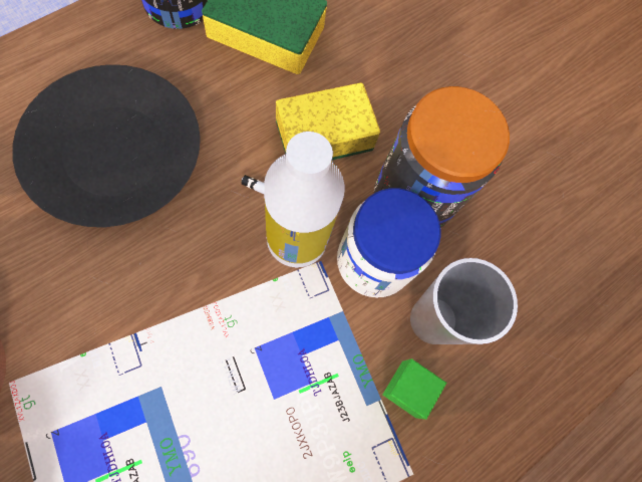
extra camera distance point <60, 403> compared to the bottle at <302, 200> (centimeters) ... 9
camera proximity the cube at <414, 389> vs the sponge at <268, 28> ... cube
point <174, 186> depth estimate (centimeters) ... 49
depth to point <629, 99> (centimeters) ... 59
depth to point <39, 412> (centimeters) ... 43
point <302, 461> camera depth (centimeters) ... 44
